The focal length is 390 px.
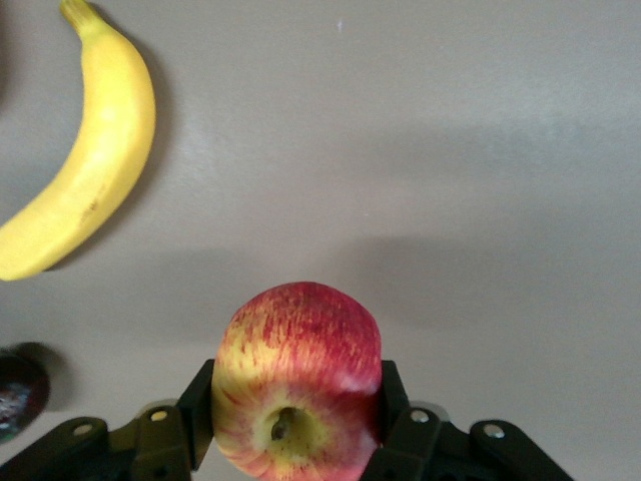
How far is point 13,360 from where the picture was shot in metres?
0.278

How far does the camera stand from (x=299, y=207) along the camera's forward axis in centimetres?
27.3

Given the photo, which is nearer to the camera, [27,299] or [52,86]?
[52,86]

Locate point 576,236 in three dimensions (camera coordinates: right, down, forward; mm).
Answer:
(182, -6, 277)

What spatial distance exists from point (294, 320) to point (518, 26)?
0.240 m

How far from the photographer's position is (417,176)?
268 mm

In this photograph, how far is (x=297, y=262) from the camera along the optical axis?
0.282 meters

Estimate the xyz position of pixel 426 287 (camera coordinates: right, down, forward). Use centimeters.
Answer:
(7.5, 3.1, 28.6)

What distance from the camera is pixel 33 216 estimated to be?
9.38 inches

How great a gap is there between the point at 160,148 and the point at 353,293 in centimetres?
16.9

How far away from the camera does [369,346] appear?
0.138 metres

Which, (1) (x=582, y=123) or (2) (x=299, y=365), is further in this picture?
(1) (x=582, y=123)

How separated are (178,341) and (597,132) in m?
0.334

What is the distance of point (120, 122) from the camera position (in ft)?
0.748

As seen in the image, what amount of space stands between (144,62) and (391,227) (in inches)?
7.55

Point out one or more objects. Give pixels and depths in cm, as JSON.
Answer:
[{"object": "yellow banana", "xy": [91, 161], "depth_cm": 22.9}, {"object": "apple", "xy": [301, 351], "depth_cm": 12.7}, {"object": "small dark maroon fruit", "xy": [15, 392], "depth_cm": 26.5}]

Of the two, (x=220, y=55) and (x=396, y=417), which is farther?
(x=220, y=55)

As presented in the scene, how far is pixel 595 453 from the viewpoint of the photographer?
31.8cm
